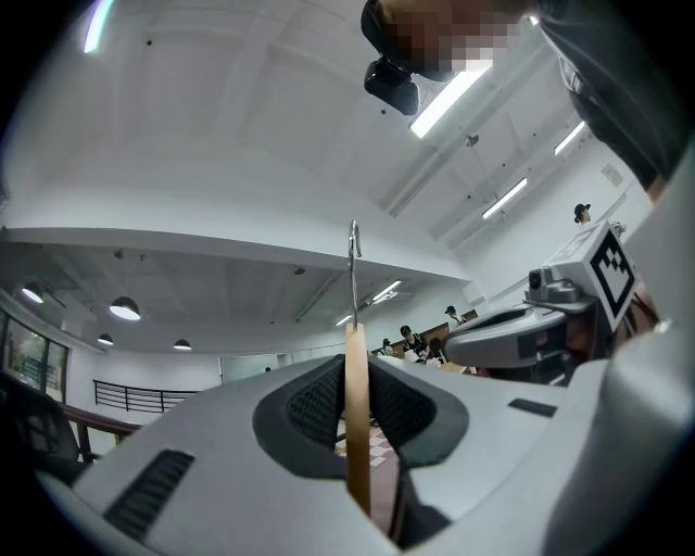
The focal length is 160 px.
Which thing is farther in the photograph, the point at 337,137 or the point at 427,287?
the point at 427,287

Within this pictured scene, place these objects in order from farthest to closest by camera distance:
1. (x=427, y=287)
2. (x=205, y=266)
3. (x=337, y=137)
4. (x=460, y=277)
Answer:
(x=427, y=287) → (x=460, y=277) → (x=205, y=266) → (x=337, y=137)

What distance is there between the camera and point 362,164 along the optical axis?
7.508ft

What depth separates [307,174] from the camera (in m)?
2.15

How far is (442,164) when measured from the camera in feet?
7.17

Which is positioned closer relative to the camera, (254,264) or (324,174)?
(324,174)

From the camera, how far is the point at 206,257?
2.69 m

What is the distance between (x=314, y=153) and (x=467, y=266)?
466.9 cm

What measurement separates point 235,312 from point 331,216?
489.2 cm

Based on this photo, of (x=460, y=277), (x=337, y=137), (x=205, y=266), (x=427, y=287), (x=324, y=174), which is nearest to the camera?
(x=337, y=137)

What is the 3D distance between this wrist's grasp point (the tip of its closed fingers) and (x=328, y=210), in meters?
2.07

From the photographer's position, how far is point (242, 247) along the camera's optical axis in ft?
3.71

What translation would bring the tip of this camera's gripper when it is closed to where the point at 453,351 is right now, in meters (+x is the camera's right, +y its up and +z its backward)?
(0.091, -0.018, -0.028)

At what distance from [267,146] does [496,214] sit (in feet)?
16.63

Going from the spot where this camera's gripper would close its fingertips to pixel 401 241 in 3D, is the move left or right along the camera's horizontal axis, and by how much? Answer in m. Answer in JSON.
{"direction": "right", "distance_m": 0.812}

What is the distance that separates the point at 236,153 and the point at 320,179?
4.065ft

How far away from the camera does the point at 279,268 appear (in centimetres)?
362.7

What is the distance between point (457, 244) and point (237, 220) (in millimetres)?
5082

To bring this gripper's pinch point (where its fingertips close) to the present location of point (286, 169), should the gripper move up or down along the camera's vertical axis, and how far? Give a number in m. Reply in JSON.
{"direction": "up", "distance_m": 1.522}

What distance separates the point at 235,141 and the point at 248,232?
5.318 feet

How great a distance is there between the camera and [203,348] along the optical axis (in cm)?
391.3

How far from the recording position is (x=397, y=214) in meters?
3.00

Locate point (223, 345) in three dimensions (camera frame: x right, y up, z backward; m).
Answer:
(-4.150, -2.204, -4.330)

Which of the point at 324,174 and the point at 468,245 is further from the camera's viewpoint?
the point at 468,245

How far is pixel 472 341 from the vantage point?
0.12 metres

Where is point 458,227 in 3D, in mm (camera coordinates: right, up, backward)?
(2749, 1295, -3730)

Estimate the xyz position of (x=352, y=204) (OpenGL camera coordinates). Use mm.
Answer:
(9, 1103, -2370)
